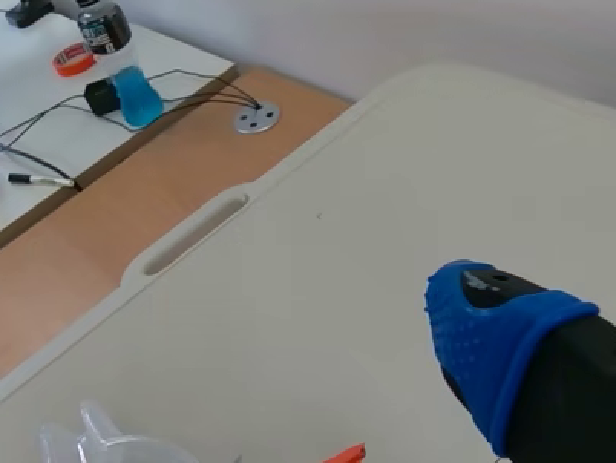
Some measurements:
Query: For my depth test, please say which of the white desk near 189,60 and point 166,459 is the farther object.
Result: white desk near 189,60
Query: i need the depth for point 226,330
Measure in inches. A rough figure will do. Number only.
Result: 16
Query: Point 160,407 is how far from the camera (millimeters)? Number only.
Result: 373
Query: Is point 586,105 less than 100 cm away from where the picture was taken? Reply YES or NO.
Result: YES
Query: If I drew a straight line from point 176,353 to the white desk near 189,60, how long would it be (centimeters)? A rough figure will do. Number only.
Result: 80
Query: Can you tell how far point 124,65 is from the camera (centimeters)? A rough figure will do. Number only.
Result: 94
